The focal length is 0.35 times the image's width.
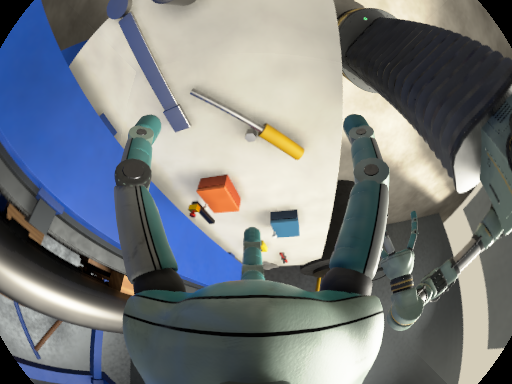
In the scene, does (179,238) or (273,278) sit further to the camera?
(273,278)

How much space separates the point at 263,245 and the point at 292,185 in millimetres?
595

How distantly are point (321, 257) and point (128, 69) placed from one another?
1.75m

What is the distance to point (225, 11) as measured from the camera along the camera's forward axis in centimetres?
23.3

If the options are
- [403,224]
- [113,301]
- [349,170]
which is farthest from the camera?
[403,224]

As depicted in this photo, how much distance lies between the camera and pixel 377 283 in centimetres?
209.2

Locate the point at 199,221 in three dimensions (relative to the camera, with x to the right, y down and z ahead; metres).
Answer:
(-0.330, 0.172, 0.989)

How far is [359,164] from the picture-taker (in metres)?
0.07

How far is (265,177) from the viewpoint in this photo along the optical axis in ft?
2.16

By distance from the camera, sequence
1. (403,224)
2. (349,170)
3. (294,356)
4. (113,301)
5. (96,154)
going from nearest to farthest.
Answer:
(294,356), (96,154), (113,301), (349,170), (403,224)

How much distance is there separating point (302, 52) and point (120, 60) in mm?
487

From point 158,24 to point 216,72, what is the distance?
0.21 m

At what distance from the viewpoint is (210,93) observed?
40.5 centimetres

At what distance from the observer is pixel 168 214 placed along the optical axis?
696 millimetres

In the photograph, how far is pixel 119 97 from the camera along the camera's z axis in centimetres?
38.5

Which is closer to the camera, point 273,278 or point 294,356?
point 294,356

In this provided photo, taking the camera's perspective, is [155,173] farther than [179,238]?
No

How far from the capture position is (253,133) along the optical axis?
1.578ft

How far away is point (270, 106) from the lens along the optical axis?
0.43 metres

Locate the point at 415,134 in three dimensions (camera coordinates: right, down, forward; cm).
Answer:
(157.9, -56.9, 118.0)

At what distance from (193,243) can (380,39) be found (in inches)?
52.41

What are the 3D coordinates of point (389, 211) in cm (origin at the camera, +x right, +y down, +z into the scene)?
(215.0, 31.4, 227.5)

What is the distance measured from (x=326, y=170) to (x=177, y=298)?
25.16 inches
